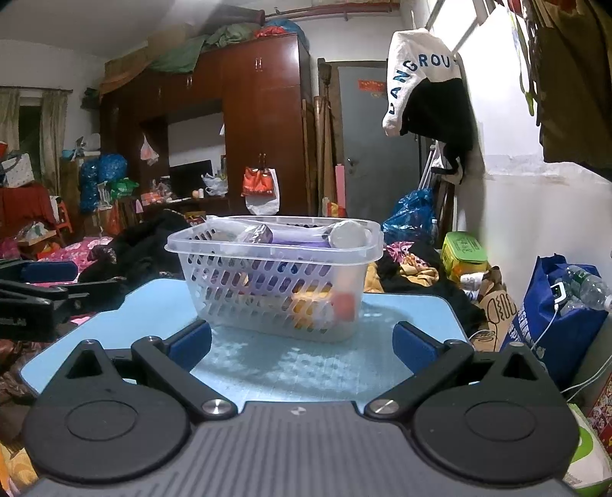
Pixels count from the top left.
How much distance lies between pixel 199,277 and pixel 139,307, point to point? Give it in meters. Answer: ~0.176 m.
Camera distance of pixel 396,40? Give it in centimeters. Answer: ~106.7 cm.
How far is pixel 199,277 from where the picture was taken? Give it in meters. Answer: ~0.373 m.
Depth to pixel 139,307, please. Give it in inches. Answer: ~17.5 in.
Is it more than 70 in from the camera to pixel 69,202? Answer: Yep.
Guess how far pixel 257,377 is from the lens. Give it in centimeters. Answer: ~29.4 cm.
